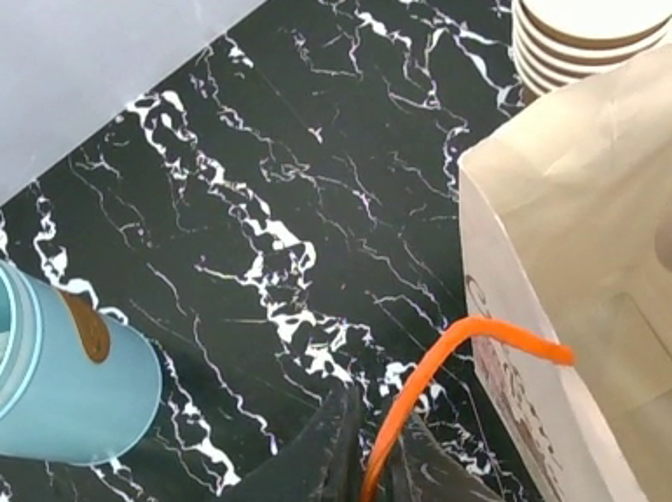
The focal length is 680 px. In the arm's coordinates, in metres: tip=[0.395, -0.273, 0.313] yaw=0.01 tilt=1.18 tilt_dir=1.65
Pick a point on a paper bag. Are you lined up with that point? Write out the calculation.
Paper bag: pixel (571, 194)
Where the gripper would land if it went straight down: (450, 497)
Offset right in the picture ~ 0.057 m
Offset up in the picture ~ 0.086 m
Picture right, in the arm's axes = (cos(yaw), sin(yaw)) = (cos(0.01), sin(0.01)) = (1.000, 0.010)
Picture up, in the arm's axes = (-sin(yaw), cos(yaw)) = (-0.010, 1.000)
Move = offset right * picture right + offset up * picture up = 0.057 * (1.000, 0.010) + 0.086 * (-0.010, 1.000) = (0.056, 0.087) m
New position = tip + move = (0.395, -0.273) + (0.056, 0.087) = (0.451, -0.186) m
Distance to move = sqrt(0.056**2 + 0.087**2) = 0.103 m
Lined up (within 0.02 m)? 0.103 >= 0.02, so no
